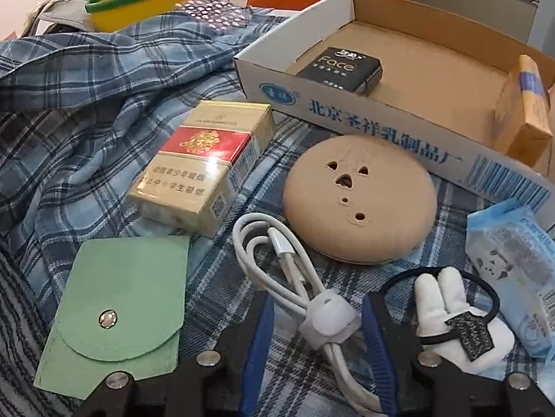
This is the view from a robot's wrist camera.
Suppose a bug flipped the camera feed horizontally. Would the blue tissue packet at (537, 283) then show up to the left or right of the tan round disc at (360, 198)?
=> left
If you stood facing the lens, would the tan round disc at (360, 198) be on your right compared to the blue tissue packet at (537, 283)?
=> yes
Trimming the image upward from its lower edge, which of the tan round disc at (360, 198) or the blue tissue packet at (537, 283) is the last to be trimmed off?
=> the tan round disc
